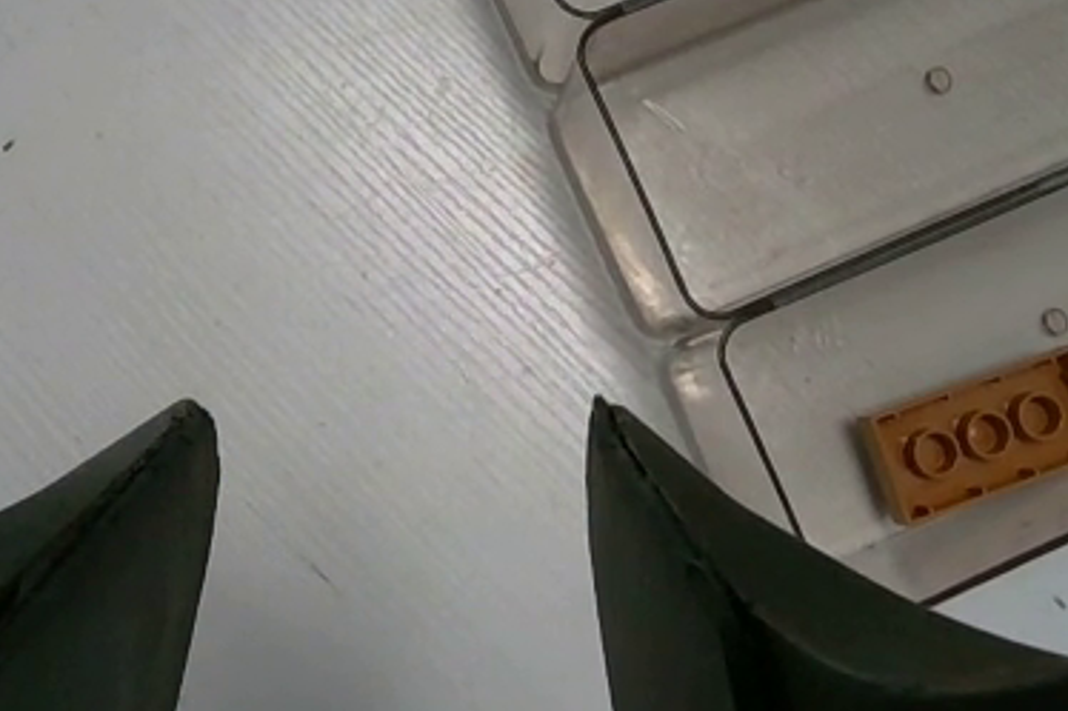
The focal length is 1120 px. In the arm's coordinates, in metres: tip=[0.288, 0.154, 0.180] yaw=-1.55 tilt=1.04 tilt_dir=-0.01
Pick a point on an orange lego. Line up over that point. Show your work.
Orange lego: at (963, 444)
Where the gripper would land: (397, 456)
Offset right in the image ≈ 0.156 m
Offset up in the image ≈ 0.004 m
Image right, in the arm's axes = (cos(yaw), sin(yaw)) = (cos(-1.55), sin(-1.55)) = (0.021, -1.000)
Image up, in the arm's axes = (-sin(yaw), cos(yaw)) = (1.000, 0.021)
Move = offset right × image right + offset up × image up = 0.156 × (0.021, -1.000) + 0.004 × (1.000, 0.021) = (0.007, -0.156) m
New position = tip + move = (0.288, 0.154) + (0.007, -0.156) = (0.295, -0.002) m
Length of the move = √(0.007² + (-0.156)²) = 0.156 m
Lined up before the move (within 0.02 m)? 0.156 ≥ 0.02, so no
